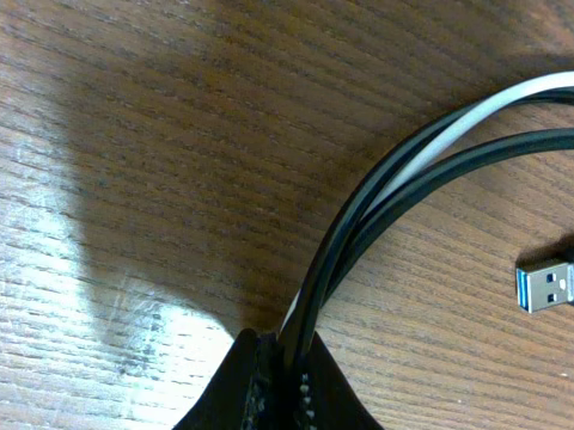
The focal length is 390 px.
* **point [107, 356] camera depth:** 94 mm
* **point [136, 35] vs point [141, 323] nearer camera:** point [136, 35]
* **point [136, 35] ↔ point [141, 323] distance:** 63 mm
